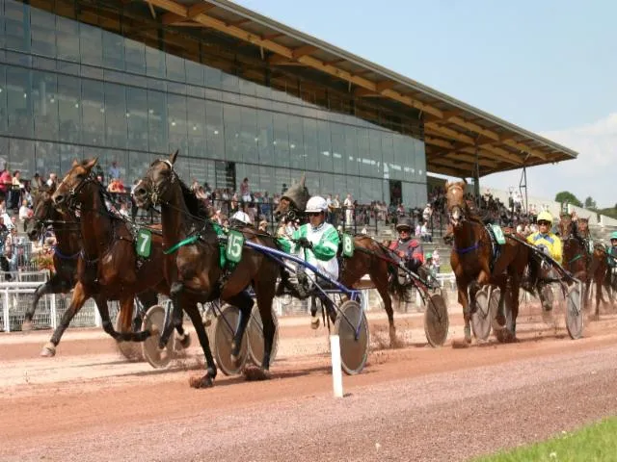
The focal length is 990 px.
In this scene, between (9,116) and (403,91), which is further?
(403,91)

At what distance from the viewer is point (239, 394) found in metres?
9.06

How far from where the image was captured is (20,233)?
2130cm

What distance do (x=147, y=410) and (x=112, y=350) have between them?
7151 millimetres

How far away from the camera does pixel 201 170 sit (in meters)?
28.7

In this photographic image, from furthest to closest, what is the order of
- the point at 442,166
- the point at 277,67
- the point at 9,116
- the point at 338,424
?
the point at 442,166 → the point at 277,67 → the point at 9,116 → the point at 338,424

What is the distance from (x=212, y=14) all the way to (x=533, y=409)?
2268 cm

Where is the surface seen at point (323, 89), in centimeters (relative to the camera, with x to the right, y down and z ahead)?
(53, -500, 3484)

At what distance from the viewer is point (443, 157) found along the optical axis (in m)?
50.9

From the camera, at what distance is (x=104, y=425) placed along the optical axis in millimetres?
7344

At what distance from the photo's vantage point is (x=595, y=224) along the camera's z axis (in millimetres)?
52156

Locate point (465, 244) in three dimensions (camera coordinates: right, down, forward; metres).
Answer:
(2.22, 0.20, 14.02)

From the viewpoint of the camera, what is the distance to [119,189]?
23156 mm

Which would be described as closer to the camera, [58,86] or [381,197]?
[58,86]

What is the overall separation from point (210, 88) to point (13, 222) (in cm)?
1086

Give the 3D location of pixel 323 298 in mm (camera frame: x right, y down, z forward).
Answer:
(163, 740, 10789)

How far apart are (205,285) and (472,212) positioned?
5.76 meters

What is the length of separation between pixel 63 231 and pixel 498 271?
245 inches

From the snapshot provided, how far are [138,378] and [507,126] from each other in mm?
34664

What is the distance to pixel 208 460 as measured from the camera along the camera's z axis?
5832 millimetres

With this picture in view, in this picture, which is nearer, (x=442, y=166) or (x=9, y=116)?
(x=9, y=116)

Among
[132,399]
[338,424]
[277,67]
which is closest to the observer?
[338,424]

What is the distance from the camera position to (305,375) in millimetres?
10711
